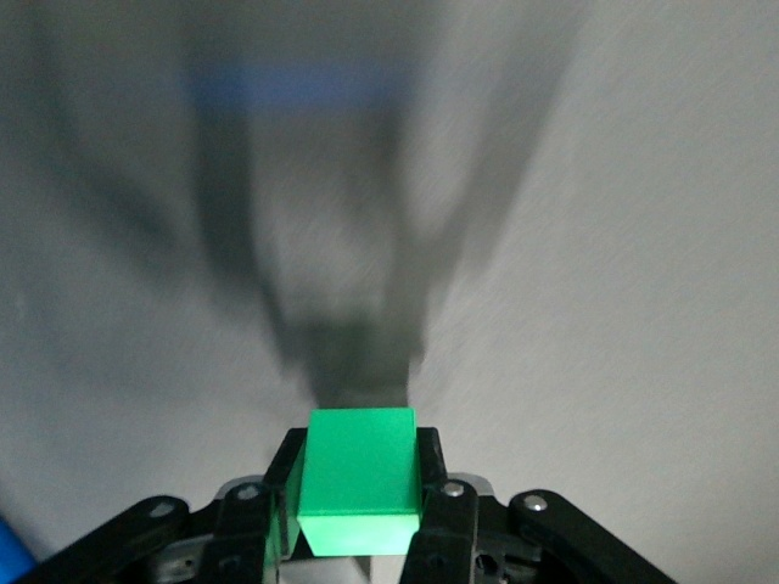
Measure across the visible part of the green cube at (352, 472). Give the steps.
Actual size ≈ 4.4 cm
Edge pixels: (351, 409), (355, 555)
Size in the image = √((355 − 351)² + (555 − 409)²) = 146 px
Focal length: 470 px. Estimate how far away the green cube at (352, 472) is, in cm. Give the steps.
Distance = focal length × actual size ÷ size in the image = 470 × 4.4 ÷ 146 = 14.2 cm
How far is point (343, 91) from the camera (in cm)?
11.1
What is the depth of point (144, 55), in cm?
10.5
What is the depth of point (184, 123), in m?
0.115
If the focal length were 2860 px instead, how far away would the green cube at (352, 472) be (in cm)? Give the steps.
Distance = focal length × actual size ÷ size in the image = 2860 × 4.4 ÷ 146 = 86.2 cm
